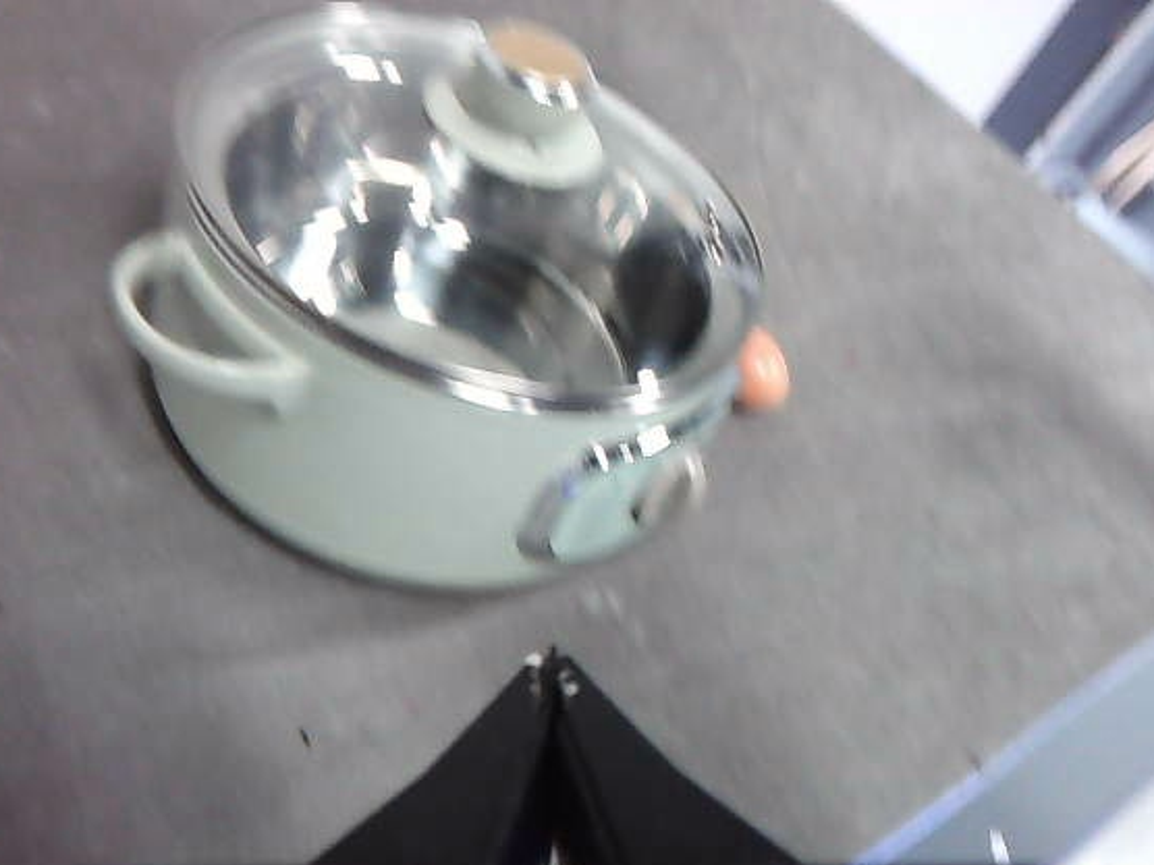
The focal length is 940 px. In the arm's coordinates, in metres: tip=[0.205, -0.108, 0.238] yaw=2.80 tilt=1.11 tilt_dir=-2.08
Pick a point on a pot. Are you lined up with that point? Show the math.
Pot: at (389, 447)
Where the gripper would land if lowered straight down: below the image
Error right in the image ≈ -0.018 m
Error up in the image ≈ 0.160 m
Image right, in the arm's axes = (cos(yaw), sin(yaw)) = (cos(2.80), sin(2.80)) = (-0.942, 0.335)
Image up, in the arm's axes = (-sin(yaw), cos(yaw)) = (-0.335, -0.942)
Move = error right · image right + error up · image up = -0.018 · (-0.942, 0.335) + 0.160 · (-0.335, -0.942) = (-0.037, -0.157) m
New position = tip + move = (0.205, -0.108) + (-0.037, -0.157) = (0.168, -0.265) m
Length of the move = √((-0.037)² + (-0.157)²) = 0.161 m
Lined up (within 0.02 m)? 0.161 ≥ 0.02, so no
